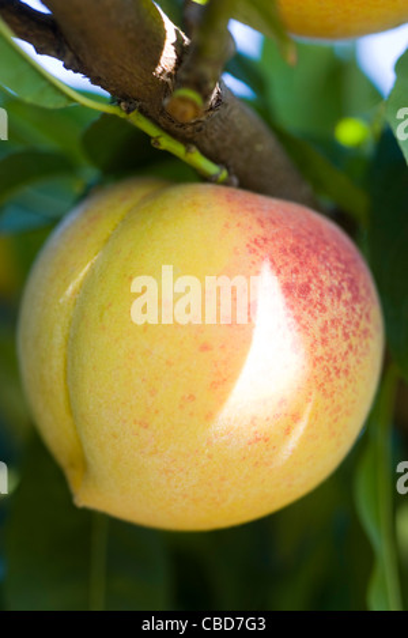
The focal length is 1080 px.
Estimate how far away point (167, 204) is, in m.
0.208
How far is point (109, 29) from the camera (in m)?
0.183
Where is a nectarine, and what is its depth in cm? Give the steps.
Position in the image: (188, 367)
Edges: (19, 348), (381, 357)
Size in the image = √((381 - 19)² + (357 - 348)²) = 362 px
Physical size ≈ 6.8 cm
Depth = focal length × physical size / size in the image = 1080 × 6.8 / 362 = 20.3 cm
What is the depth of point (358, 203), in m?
0.251
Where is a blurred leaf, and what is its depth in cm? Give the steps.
Position in the image: (380, 501)
Edges: (382, 610), (388, 370)
Size in the image = √((388 - 382)² + (610 - 370)²) = 240 px
Physical size ≈ 5.6 cm
Depth = focal length × physical size / size in the image = 1080 × 5.6 / 240 = 25.2 cm
